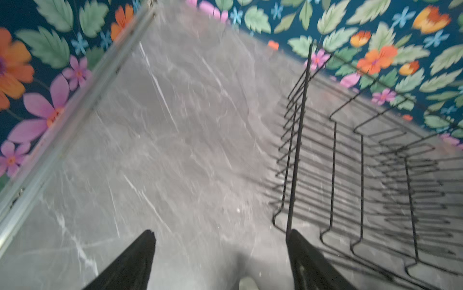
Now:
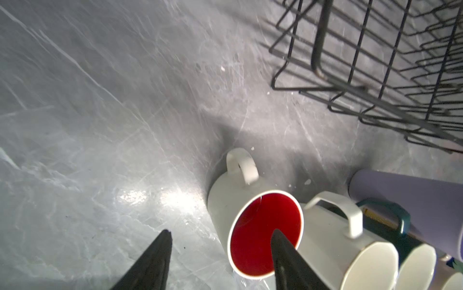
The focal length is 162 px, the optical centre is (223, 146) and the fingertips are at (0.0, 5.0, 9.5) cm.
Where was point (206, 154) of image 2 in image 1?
[223, 277]
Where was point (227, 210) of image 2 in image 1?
out of view
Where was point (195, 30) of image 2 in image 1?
[223, 187]
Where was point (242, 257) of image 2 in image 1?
out of view
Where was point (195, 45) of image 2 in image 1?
[222, 196]
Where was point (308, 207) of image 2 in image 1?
out of view
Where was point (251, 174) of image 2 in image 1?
out of view
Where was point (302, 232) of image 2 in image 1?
out of view
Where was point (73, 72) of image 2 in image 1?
[151, 214]
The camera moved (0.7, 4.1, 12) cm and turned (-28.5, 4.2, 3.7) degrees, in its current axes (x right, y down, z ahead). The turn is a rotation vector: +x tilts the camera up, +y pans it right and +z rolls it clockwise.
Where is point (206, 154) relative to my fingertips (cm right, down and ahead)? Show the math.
Match in image 1: (223, 277)
Lens distortion: small, but non-square pixels can throw off triangulation
Estimated depth ≈ 20.3 cm
Right of the camera = (x − centre x) × depth / focal length = (206 − 223) × 20.3 / 162 = -2.1 cm
Down from the camera = (y − centre y) × depth / focal length = (154 − 146) × 20.3 / 162 = 1.0 cm
Offset = (right, down, depth) − fingertips = (-2.1, 1.0, 20.3) − (0.0, 5.0, 9.5) = (-2.1, -4.0, 10.8) cm
If I closed now, would that point be between the fingertips? no
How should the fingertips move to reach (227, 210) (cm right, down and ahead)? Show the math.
Match in image 1: out of view, so can't triangulate
Estimated depth ≈ 15.4 cm
Right of the camera ≈ 0.3 cm
Down from the camera ≈ 5.8 cm
Offset = (right, down, depth) − fingertips = (0.3, 5.8, 15.4) − (0.0, 5.0, 9.5) = (0.3, 0.8, 5.9) cm
If I closed now, would that point be between the fingertips? no
